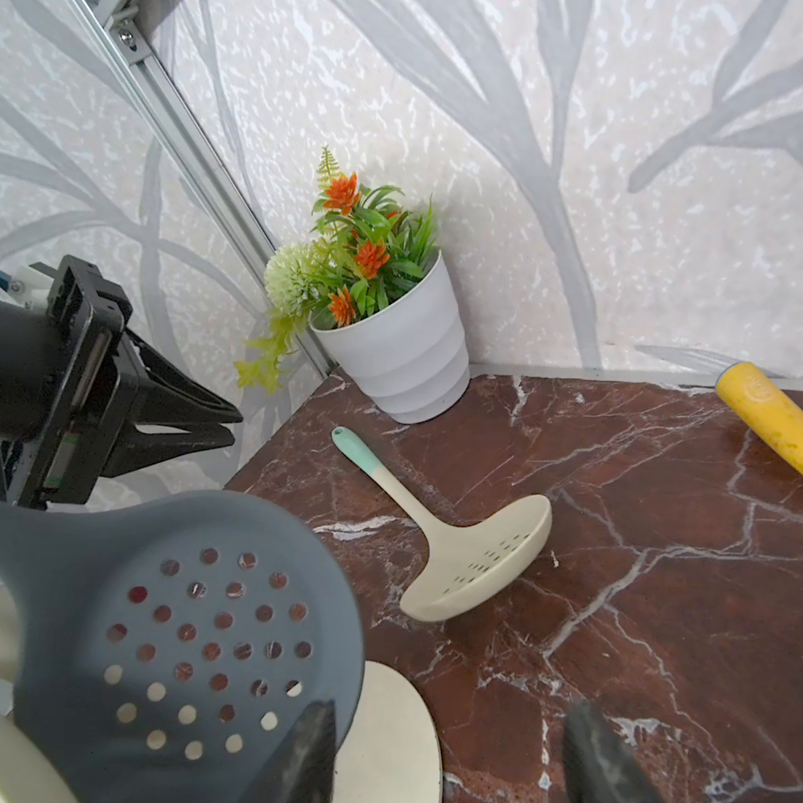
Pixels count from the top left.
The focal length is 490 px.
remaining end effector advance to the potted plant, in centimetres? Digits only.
32.2
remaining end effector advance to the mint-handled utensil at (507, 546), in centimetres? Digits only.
16.4
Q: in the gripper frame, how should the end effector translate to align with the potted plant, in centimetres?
left: 6.7, up: 2.0
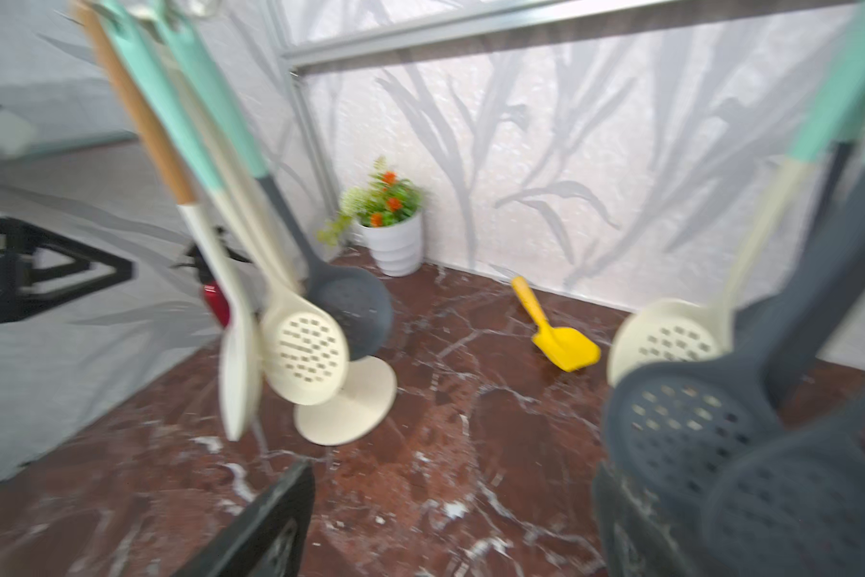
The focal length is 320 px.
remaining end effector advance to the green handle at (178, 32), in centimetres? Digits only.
19.4
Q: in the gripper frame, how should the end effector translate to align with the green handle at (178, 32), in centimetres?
left: 17.9, up: 13.4
